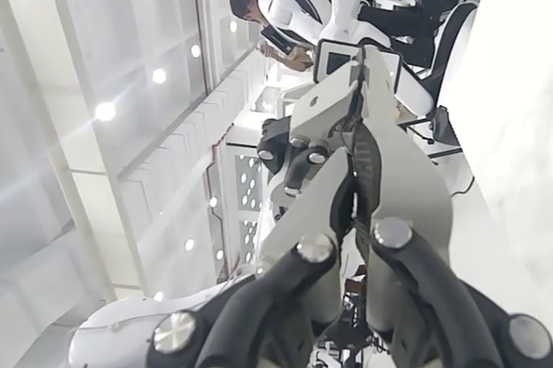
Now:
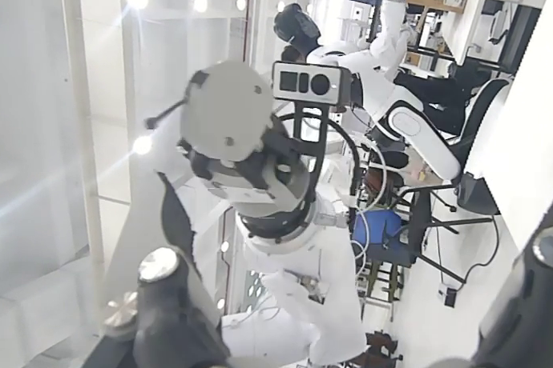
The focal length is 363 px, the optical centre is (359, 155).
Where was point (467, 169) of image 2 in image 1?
[440, 102]
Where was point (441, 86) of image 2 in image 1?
[408, 16]
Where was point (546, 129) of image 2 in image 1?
[504, 72]
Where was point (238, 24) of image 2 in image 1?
out of view
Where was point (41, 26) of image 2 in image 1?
out of view
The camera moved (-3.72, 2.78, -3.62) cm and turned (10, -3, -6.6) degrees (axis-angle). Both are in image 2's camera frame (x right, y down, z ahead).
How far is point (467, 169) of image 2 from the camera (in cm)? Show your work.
Same point in image 1: (440, 102)
Lens distortion: small
With the camera's turn undone = (440, 102) rotated by (-10, 3, 6.6) degrees = (461, 176)
Parallax in y = 176 − 169 = 7 px, too small to triangulate
Depth by eye ≈ 196.0 cm
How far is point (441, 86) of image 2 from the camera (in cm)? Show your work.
Same point in image 1: (408, 16)
Lens distortion: small
With the camera's turn undone = (408, 16) rotated by (-10, 3, 6.6) degrees = (436, 91)
Parallax in x = 436 − 441 = -5 px, too small to triangulate
Depth by eye ≈ 272.5 cm
